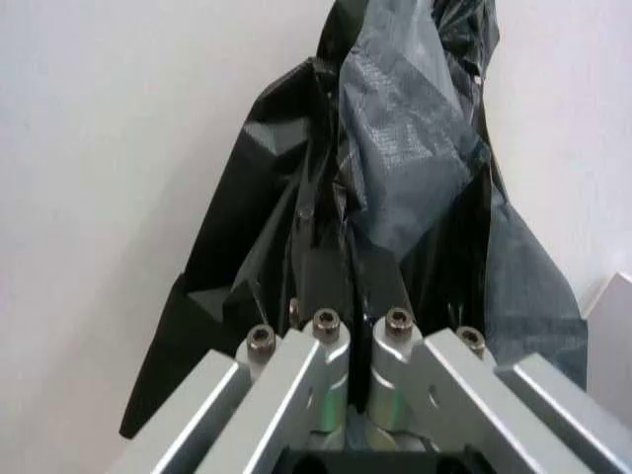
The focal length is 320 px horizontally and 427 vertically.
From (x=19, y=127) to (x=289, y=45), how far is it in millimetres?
193

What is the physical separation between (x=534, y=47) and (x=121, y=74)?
1.171 feet

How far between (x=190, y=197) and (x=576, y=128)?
41.5 cm

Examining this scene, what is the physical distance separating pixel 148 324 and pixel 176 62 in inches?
7.60

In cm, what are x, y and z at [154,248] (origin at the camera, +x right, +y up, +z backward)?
(-14.3, -0.6, -28.5)

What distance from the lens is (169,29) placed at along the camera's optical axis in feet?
0.708

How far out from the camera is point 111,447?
1.212 feet

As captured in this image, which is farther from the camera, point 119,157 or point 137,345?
point 137,345

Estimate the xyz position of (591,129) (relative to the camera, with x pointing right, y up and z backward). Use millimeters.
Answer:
(316, 94, -366)

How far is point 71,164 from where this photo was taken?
23.6cm

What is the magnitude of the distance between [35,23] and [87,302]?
0.173m

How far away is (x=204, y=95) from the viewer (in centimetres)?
24.1

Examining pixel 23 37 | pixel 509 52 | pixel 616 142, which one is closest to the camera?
pixel 23 37

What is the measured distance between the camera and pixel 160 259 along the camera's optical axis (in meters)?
0.291

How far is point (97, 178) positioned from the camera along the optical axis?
24.6cm

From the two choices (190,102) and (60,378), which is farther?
(60,378)

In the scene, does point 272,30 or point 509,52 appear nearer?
point 272,30

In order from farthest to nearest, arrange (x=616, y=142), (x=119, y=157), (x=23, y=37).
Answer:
(x=616, y=142)
(x=119, y=157)
(x=23, y=37)

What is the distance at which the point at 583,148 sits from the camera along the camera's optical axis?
1.230ft

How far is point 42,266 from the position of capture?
0.262m

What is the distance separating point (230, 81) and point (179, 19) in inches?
1.76

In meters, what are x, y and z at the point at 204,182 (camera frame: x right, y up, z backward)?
(-0.094, 0.036, -0.272)

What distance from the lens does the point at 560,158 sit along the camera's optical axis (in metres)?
0.373
